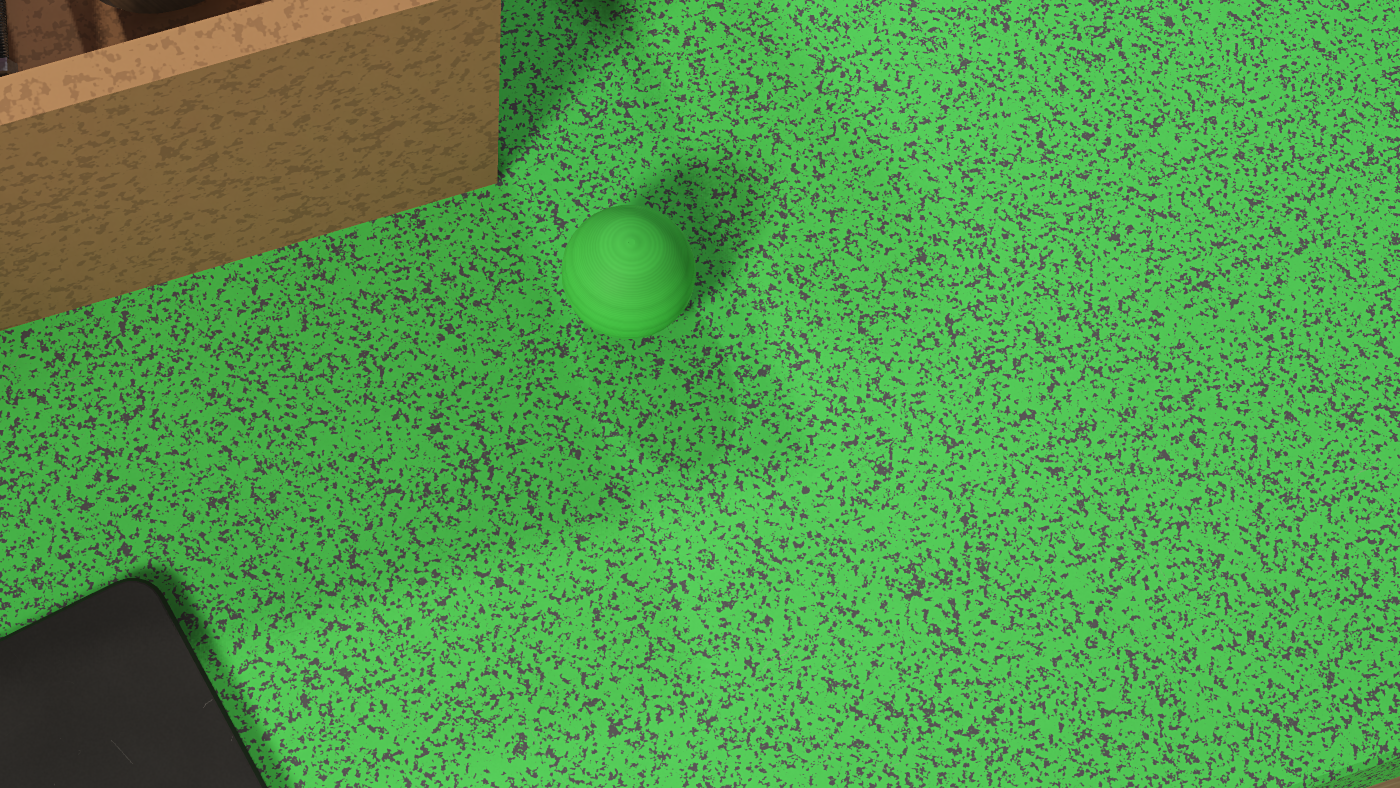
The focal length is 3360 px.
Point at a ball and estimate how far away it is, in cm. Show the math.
Location: (628, 271)
Endpoints: (562, 272), (695, 272)
Apparent size = 695 - 562 = 133 px
Real size ≈ 3.9 cm
Distance = focal length * real size / apparent size = 3360 * 3.9 / 133 = 98.5 cm
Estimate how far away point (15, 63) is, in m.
1.023
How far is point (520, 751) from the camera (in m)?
0.955
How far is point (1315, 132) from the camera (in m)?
1.053
